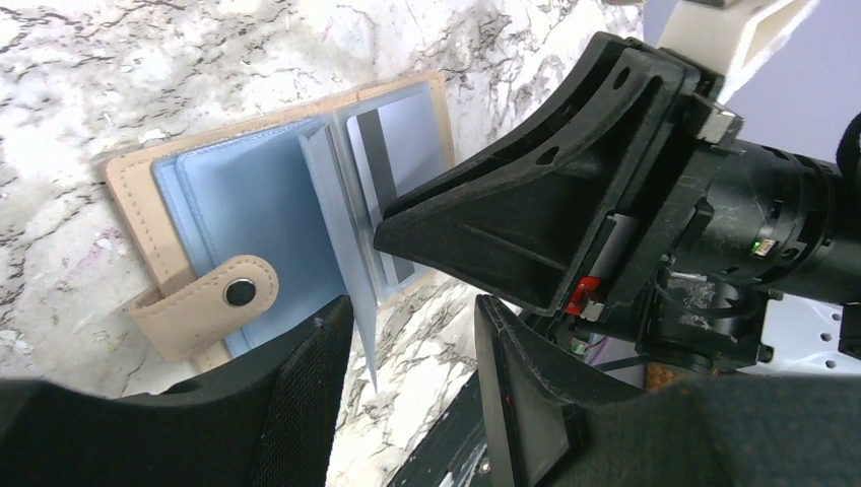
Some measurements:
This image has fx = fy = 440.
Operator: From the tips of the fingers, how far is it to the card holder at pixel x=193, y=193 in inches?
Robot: 3.2 inches
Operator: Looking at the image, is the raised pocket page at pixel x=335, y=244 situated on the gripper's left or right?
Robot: Left
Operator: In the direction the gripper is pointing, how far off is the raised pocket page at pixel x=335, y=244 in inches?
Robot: 1.4 inches
